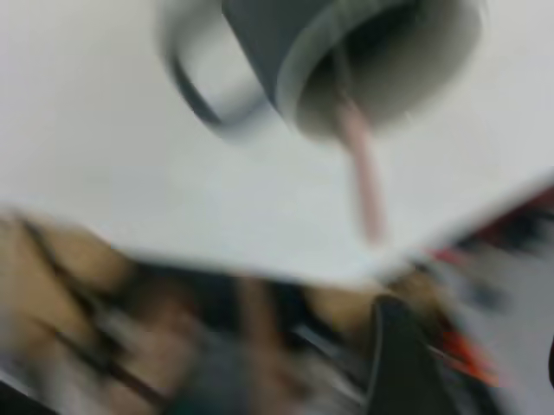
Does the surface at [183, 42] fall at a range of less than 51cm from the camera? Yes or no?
yes
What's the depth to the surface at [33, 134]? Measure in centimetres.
roughly 32.0cm
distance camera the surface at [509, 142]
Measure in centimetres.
roughly 52.5cm
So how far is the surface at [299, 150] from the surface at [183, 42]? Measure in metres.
roughly 0.152m
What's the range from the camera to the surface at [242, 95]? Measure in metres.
roughly 0.349m
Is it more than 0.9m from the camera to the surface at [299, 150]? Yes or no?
no
